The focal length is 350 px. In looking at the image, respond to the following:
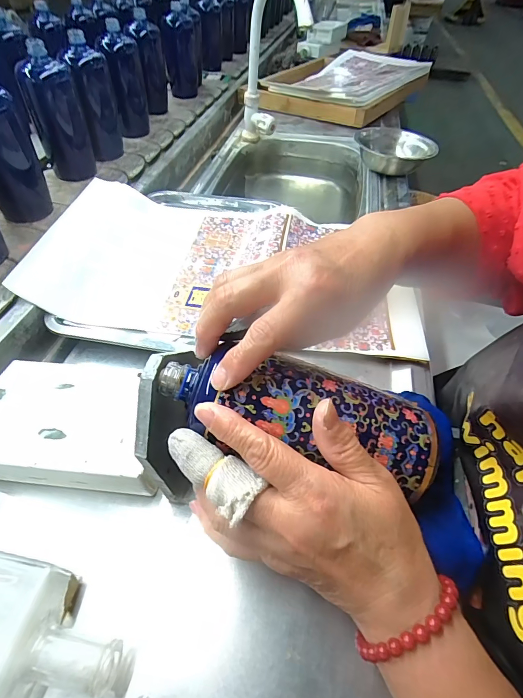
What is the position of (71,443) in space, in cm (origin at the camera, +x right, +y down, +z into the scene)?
(-15.9, 7.9, 29.5)

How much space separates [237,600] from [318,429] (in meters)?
0.165

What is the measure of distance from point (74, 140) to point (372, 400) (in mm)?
708

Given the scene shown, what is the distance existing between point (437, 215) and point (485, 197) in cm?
6.8

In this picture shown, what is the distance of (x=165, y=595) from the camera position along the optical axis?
268mm

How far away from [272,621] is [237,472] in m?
0.142

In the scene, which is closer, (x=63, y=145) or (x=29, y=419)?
(x=29, y=419)

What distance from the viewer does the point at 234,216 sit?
0.597m

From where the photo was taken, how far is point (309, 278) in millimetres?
202

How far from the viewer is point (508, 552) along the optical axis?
209mm

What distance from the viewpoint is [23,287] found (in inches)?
16.46

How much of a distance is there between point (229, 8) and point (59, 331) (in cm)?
141.4

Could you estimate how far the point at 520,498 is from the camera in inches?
8.45

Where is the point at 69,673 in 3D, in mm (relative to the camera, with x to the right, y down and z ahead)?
(-116, 197, 213)

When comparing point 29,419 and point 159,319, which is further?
point 159,319

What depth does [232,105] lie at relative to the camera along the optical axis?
1014mm

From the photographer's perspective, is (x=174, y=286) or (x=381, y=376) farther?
(x=174, y=286)

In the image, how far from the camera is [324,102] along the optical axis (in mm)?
924

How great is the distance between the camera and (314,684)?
23.2cm

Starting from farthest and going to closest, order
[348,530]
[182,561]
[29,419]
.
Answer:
[29,419]
[182,561]
[348,530]

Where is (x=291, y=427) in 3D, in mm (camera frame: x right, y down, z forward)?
(19, 48, 215)

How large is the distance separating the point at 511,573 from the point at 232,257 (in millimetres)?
456

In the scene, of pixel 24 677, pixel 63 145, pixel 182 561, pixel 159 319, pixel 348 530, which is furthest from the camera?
pixel 63 145
